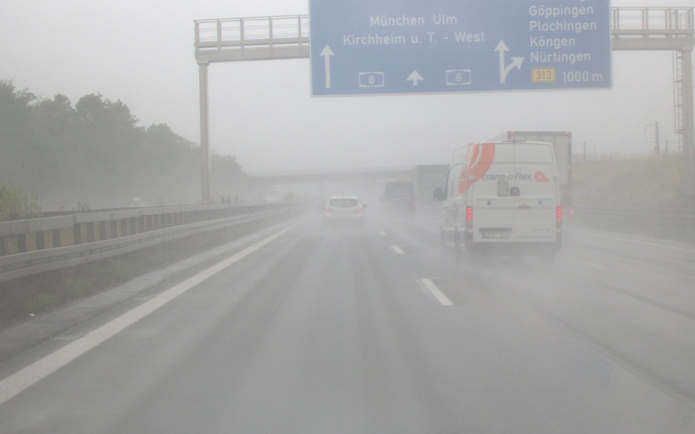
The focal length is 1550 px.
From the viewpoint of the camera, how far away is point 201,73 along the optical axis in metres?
66.3

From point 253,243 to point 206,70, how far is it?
767 cm

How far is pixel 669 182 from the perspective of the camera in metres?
66.2

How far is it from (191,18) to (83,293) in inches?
1783

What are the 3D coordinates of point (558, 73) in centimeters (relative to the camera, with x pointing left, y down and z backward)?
(-908, -615, -6658)

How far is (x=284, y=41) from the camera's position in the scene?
6652cm

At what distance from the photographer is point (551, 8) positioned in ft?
218

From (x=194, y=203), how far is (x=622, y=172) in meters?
18.4

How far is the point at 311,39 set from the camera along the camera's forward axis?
218ft

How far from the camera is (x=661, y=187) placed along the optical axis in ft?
217

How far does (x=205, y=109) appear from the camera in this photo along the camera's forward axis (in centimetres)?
6652

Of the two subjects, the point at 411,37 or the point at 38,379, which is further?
the point at 411,37

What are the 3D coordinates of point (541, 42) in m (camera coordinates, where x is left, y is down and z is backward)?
(-8.30, -7.44, -66.38)

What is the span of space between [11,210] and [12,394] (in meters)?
9.33

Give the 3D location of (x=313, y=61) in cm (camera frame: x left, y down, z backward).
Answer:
(146, -665, -6662)

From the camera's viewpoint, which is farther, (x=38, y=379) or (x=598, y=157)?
(x=598, y=157)

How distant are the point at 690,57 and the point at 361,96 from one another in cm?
1410

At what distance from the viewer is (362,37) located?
6661 centimetres

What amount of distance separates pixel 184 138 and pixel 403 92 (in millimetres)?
9598

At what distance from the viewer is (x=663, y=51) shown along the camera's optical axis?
65930mm
